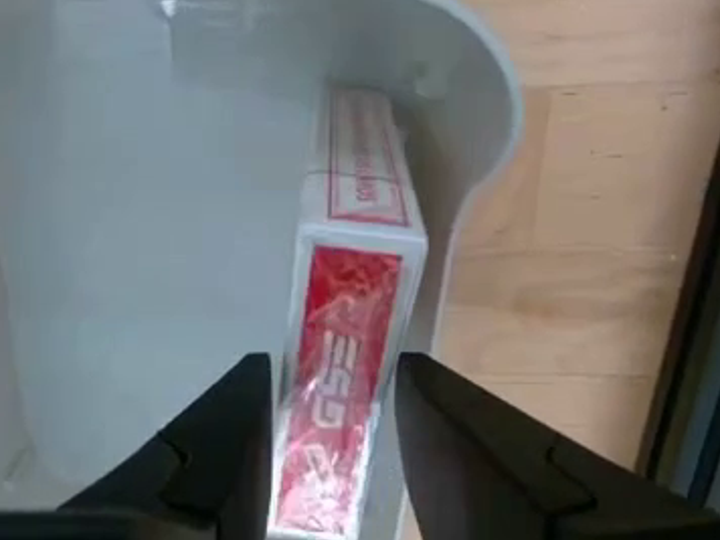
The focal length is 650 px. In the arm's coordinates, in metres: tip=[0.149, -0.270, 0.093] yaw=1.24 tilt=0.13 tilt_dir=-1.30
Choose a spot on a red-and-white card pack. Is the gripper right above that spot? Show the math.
Red-and-white card pack: at (342, 363)
Going straight down, the gripper lands at: (332, 376)
Gap right in the image ≈ 0.002 m
Gap up in the image ≈ 0.006 m
Image right, in the arm's axes = (cos(yaw), sin(yaw)) = (cos(1.24), sin(1.24)) = (0.325, 0.946)
Image up, in the arm's axes = (-sin(yaw), cos(yaw)) = (-0.946, 0.325)
Move = gap right * image right + gap up * image up = 0.002 * (0.325, 0.946) + 0.006 * (-0.946, 0.325) = (-0.005, 0.004) m
Target = tip + move = (0.149, -0.270) + (-0.005, 0.004) = (0.144, -0.266) m
Distance to move = sqrt((-0.005)^2 + 0.004^2) = 0.006 m
Lined up (within 0.02 m)? 0.006 < 0.02, so yes
